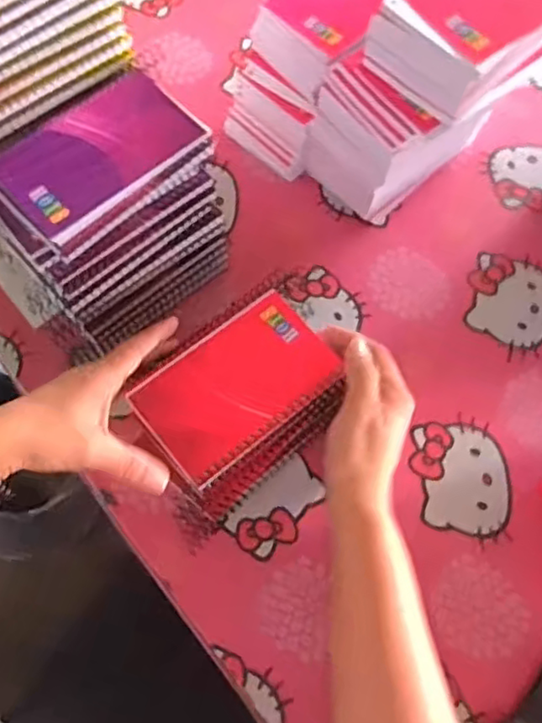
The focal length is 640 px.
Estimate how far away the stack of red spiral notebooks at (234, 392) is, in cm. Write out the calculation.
Edge pixels: (167, 462), (326, 343)
Real size ≈ 14.0 cm
Apparent size = √((326 - 167)² + (462 - 343)²) = 199 px
Depth = focal length · real size / apparent size = 640 · 14.0 / 199 = 45.0 cm
